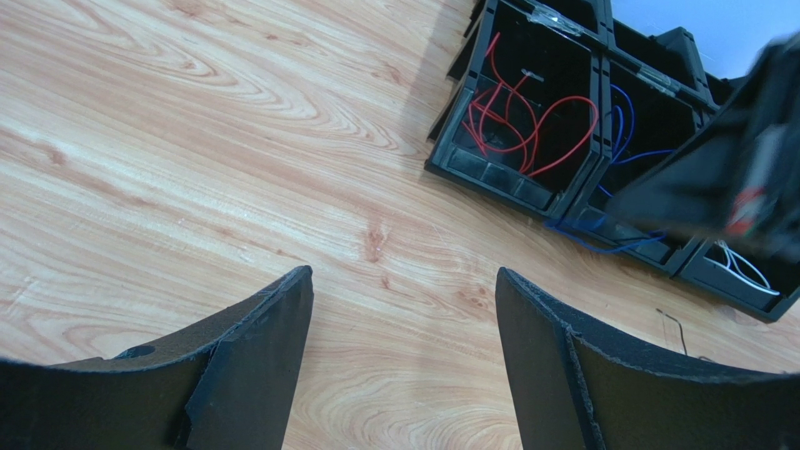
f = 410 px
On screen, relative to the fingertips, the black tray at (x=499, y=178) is higher.
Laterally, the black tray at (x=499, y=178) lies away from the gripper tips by 7.3 centimetres right.
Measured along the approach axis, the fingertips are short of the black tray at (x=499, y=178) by 15.5 centimetres.
